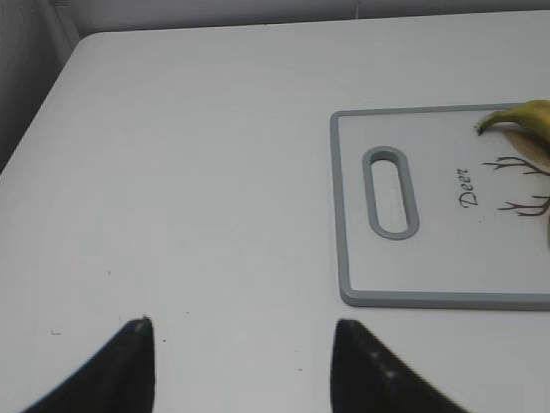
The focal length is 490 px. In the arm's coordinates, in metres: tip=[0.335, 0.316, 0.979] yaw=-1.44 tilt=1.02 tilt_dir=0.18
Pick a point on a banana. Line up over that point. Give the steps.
Banana: at (531, 115)
Spot straight below the gripper: below the image
Offset right in the image: about 0.249 m
Offset up in the image: about 0.309 m
Image right, in the arm's axes = (cos(yaw), sin(yaw)) = (cos(-1.44), sin(-1.44)) = (0.130, -0.991)
Image up, in the arm's axes = (-sin(yaw), cos(yaw)) = (0.991, 0.130)
Move = offset right * image right + offset up * image up = 0.249 * (0.130, -0.991) + 0.309 * (0.991, 0.130) = (0.339, -0.207) m
Goal = tip + move = (0.335, 0.316) + (0.339, -0.207) = (0.674, 0.109) m
Length of the move = sqrt(0.339^2 + (-0.207)^2) = 0.397 m
Lined up to begin with (within 0.02 m)? 0.397 >= 0.02, so no
